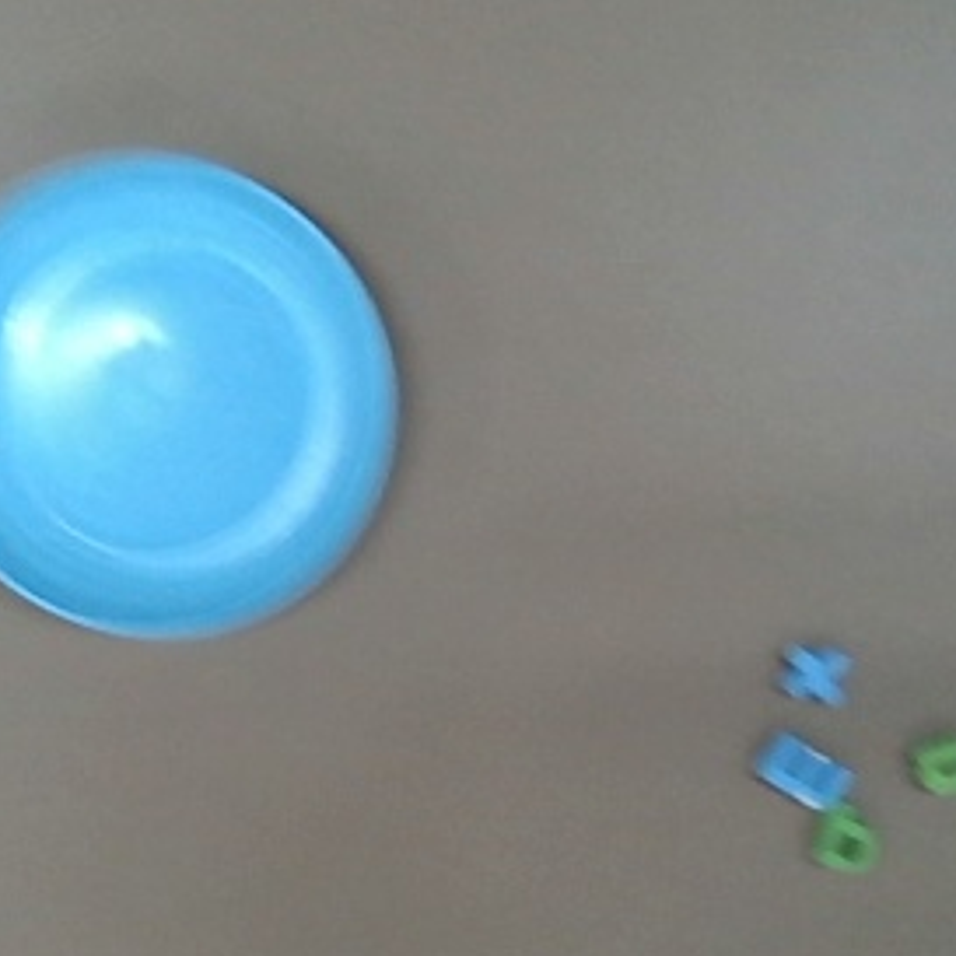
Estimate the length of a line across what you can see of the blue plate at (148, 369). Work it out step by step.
Real size ≈ 20.1 cm
Edge pixels: (150, 155), (150, 635)
Size in the image = 635 - 155 = 480 px
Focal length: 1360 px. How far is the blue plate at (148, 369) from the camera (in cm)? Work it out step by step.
Distance = focal length · real size / size in the image = 1360 · 20.1 / 480 = 57.0 cm
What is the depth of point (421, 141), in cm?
58.6
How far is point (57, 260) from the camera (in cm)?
57.9
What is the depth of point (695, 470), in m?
0.609
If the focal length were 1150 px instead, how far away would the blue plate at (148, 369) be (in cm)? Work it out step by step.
Distance = focal length · real size / size in the image = 1150 · 20.1 / 480 = 48.2 cm
